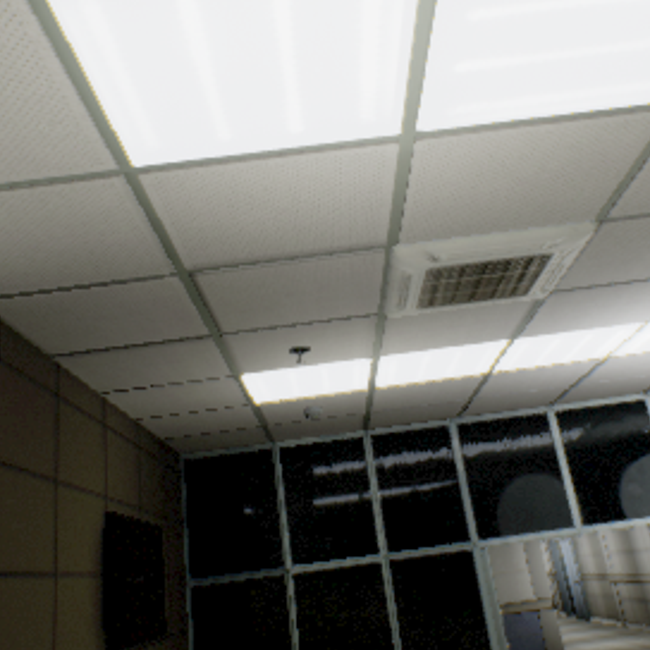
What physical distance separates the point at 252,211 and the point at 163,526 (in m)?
4.89

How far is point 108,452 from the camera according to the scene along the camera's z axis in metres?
5.68

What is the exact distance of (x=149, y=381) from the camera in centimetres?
537

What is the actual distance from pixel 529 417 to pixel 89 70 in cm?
715

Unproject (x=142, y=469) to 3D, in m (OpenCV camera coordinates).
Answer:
(-1.55, 1.18, 6.64)

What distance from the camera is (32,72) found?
6.83ft

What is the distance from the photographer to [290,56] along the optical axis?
84.8 inches

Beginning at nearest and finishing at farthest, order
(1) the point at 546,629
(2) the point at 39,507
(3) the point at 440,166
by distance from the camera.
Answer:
(3) the point at 440,166 → (2) the point at 39,507 → (1) the point at 546,629

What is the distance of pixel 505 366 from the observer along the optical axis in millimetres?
6357

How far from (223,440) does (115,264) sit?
186 inches

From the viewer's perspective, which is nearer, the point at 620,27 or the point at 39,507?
the point at 620,27

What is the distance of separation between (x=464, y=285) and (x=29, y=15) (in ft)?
9.07

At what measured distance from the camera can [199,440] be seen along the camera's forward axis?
305 inches

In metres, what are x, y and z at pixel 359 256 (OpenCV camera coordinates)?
(0.17, -0.35, 3.69)

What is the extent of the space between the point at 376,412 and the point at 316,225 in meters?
4.42

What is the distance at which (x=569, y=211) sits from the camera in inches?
137

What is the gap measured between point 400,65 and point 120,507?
4.52 m

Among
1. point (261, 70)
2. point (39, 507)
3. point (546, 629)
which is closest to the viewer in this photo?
point (261, 70)

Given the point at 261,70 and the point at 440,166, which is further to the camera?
the point at 440,166

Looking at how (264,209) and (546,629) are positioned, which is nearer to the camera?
(264,209)

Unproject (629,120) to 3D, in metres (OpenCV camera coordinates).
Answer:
(1.12, -0.77, 2.76)

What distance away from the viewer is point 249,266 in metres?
3.65

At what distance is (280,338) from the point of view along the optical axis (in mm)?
4800
